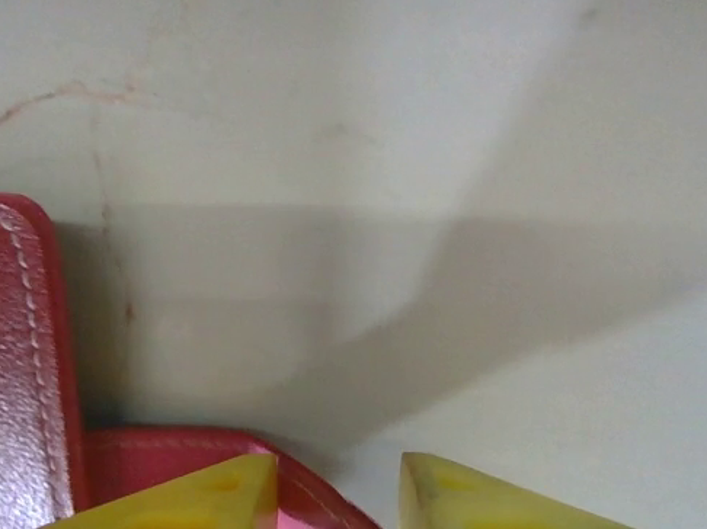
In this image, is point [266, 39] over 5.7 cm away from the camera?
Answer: Yep.
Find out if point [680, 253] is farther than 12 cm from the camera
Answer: Nope.
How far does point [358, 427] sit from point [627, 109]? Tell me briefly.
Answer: It comes to 6.5 cm.
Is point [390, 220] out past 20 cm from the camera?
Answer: Nope.
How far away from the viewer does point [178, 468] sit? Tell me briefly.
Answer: Approximately 9.8 cm.
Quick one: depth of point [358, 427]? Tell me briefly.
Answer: Depth: 10.0 cm.
